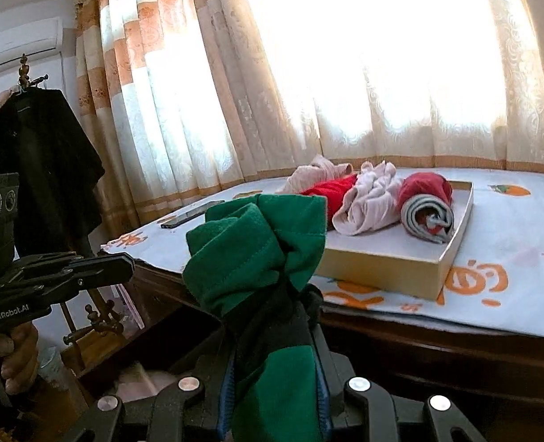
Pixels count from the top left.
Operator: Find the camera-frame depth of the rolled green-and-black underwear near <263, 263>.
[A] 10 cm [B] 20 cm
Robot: A
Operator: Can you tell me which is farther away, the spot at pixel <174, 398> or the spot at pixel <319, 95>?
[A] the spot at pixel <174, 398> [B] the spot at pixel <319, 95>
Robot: B
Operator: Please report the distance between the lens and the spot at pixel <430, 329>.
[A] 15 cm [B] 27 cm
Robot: A
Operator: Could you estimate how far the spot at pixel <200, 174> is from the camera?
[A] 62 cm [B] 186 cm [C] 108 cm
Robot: C
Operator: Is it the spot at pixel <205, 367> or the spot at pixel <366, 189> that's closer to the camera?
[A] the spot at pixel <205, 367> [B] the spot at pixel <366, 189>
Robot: A
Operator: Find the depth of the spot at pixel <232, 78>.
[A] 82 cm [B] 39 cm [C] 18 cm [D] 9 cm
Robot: A
